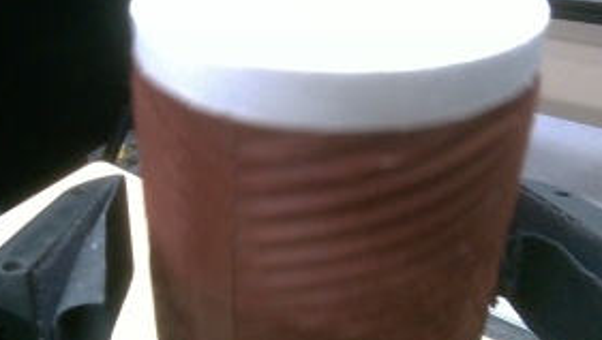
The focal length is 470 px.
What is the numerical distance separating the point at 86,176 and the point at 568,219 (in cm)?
72.5

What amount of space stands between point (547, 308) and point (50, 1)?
3.578ft

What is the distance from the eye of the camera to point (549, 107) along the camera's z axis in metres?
1.484

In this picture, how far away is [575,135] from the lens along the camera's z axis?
1988 mm

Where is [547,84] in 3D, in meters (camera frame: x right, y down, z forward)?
(0.737, -0.258, 1.449)

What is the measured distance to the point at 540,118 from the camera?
2.102 meters

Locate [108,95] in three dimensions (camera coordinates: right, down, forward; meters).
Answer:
(-0.485, -0.188, 1.135)

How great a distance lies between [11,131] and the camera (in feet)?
3.045

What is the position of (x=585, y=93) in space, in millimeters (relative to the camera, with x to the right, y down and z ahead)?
(822, -224, 1404)

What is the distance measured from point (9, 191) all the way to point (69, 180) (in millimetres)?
382

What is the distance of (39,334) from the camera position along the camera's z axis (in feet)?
0.204

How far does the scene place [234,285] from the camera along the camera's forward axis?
5.8 centimetres

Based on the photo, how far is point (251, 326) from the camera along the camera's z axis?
6.7 centimetres

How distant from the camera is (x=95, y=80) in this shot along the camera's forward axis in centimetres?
108.5

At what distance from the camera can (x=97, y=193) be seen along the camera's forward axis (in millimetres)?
82

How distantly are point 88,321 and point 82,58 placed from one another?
111.4 centimetres

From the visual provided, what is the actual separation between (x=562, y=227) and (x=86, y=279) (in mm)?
77
